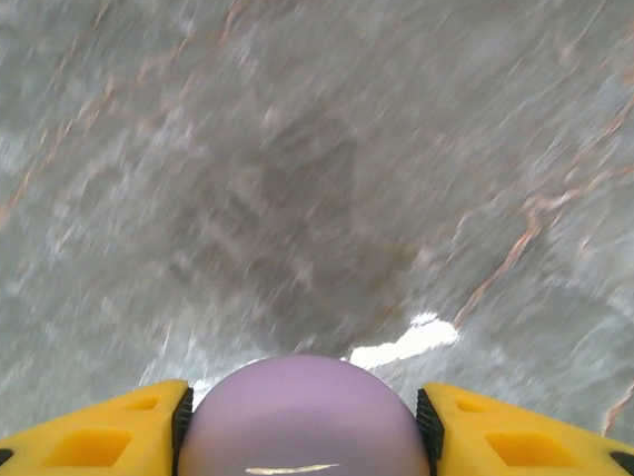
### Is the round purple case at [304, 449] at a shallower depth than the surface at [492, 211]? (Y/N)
Y

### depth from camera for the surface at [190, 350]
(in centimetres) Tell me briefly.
Approximately 13.2 cm.

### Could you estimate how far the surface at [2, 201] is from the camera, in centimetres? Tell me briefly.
It's about 12.2 cm away.

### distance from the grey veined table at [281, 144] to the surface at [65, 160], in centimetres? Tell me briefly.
They're about 6.1 cm apart.

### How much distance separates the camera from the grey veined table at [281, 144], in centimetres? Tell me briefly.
Its depth is about 12.1 cm.

